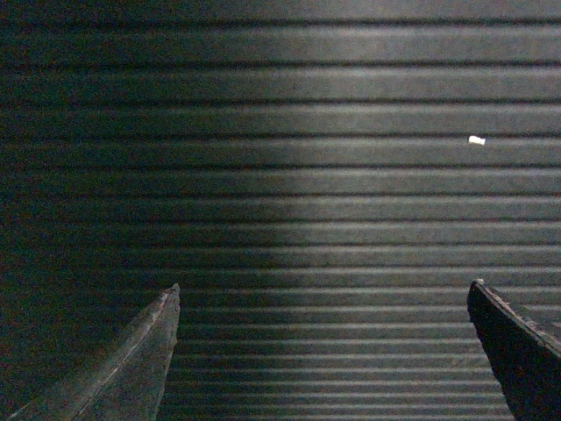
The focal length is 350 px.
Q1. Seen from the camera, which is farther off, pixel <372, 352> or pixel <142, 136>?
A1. It would be pixel <372, 352>.

